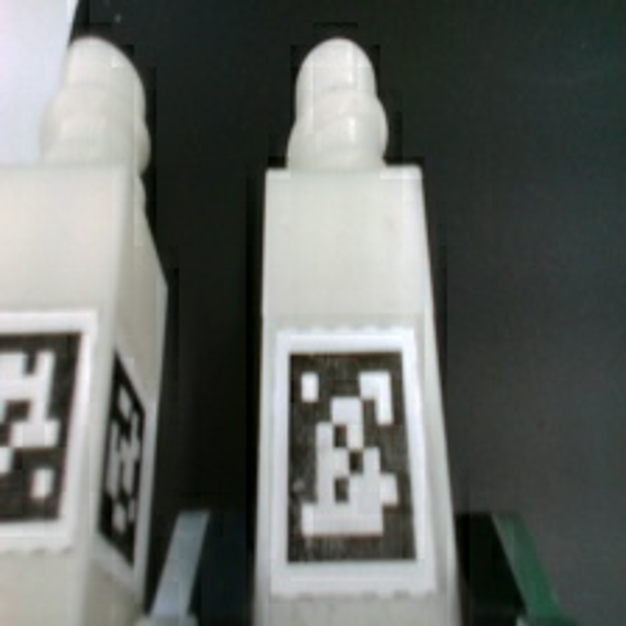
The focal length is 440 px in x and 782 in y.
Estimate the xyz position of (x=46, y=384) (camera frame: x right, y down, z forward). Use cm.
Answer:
(-5.0, 0.8, 8.1)

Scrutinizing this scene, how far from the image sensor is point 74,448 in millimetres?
78

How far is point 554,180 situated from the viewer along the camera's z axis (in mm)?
135

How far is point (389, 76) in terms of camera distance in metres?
0.143

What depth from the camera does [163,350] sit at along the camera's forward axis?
0.379ft

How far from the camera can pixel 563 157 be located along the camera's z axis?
137mm

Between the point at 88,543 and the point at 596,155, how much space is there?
0.490 ft

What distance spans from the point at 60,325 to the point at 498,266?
10.9 cm

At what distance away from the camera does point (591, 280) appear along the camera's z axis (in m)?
0.126

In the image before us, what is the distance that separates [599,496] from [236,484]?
0.297 ft

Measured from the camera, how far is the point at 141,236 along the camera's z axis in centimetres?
10.1

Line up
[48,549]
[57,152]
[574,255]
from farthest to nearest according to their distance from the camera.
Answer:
[574,255]
[57,152]
[48,549]

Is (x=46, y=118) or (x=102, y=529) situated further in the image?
(x=46, y=118)

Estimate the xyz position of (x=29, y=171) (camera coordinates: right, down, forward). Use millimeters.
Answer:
(-60, -16, 92)

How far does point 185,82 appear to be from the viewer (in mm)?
139

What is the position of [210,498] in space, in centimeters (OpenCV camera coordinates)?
(-2.6, 2.6, 10.6)

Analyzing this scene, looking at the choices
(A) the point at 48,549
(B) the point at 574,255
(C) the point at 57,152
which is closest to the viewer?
(A) the point at 48,549

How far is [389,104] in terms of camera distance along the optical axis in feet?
0.460

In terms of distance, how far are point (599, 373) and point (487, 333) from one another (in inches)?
1.18

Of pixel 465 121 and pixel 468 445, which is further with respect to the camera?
pixel 465 121

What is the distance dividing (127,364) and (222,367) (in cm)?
2.7

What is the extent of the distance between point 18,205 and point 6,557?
40mm

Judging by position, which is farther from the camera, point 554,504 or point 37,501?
point 554,504
